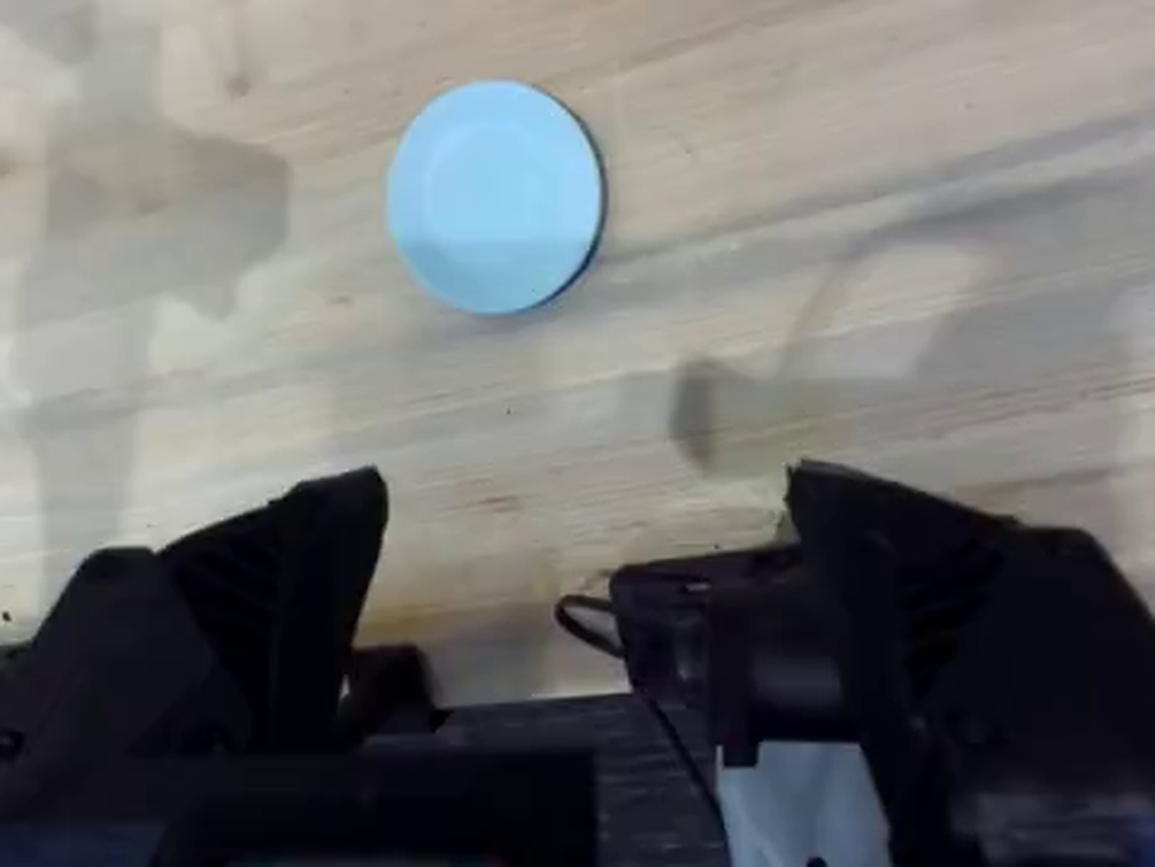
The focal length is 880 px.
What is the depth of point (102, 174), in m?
0.51
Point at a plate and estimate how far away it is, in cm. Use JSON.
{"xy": [494, 193], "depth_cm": 44.5}
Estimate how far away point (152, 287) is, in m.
0.51
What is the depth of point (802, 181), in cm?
41.0
